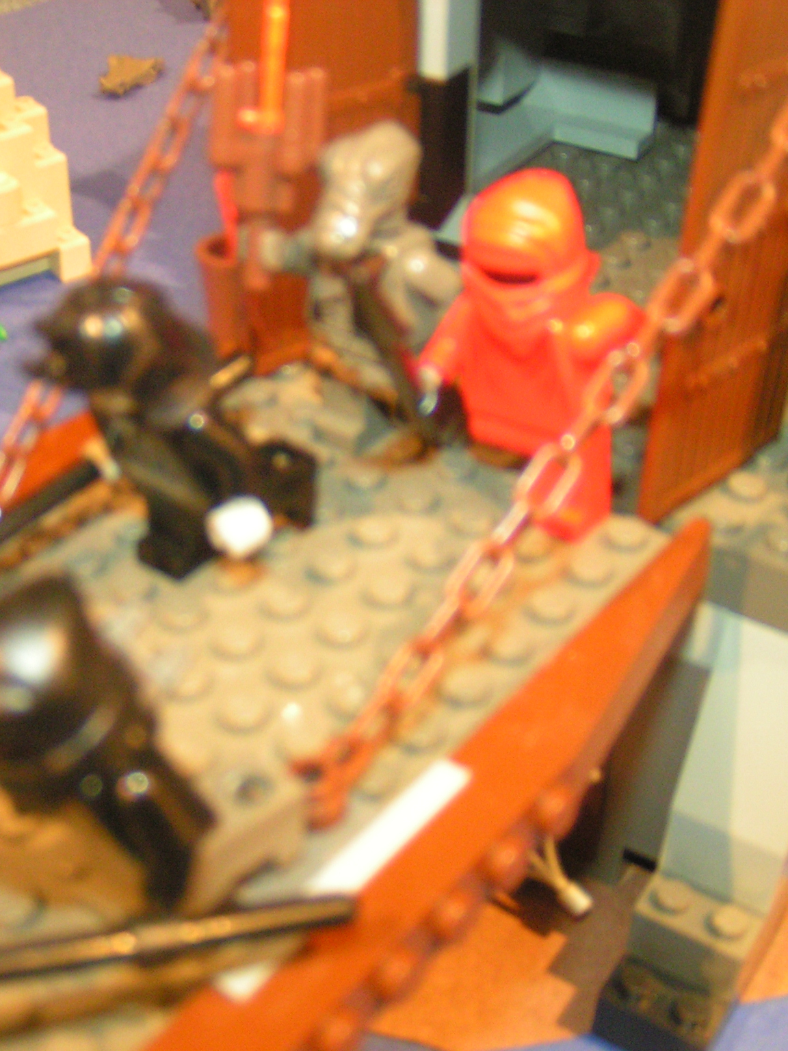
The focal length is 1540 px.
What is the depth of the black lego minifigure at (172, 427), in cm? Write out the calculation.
Endpoints: (61, 301), (212, 555)
Physical size ≈ 3.2 cm
Apparent size = √((212 − 61)² + (555 − 301)²) = 295 px
Distance = focal length × physical size / apparent size = 1540 × 3.2 / 295 = 16.7 cm
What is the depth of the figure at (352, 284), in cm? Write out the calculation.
Endpoints: (327, 145), (410, 410)
Physical size ≈ 3.6 cm
Apparent size = √((410 − 327)² + (410 − 145)²) = 278 px
Distance = focal length × physical size / apparent size = 1540 × 3.6 / 278 = 19.9 cm
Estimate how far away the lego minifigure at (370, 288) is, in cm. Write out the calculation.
Endpoints: (327, 145), (412, 420)
Physical size ≈ 3.7 cm
Apparent size = √((412 − 327)² + (420 − 145)²) = 288 px
Distance = focal length × physical size / apparent size = 1540 × 3.7 / 288 = 19.8 cm
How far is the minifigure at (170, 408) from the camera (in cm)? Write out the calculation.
Endpoints: (59, 303), (211, 556)
Physical size ≈ 3.2 cm
Apparent size = √((211 − 59)² + (556 − 303)²) = 295 px
Distance = focal length × physical size / apparent size = 1540 × 3.2 / 295 = 16.7 cm
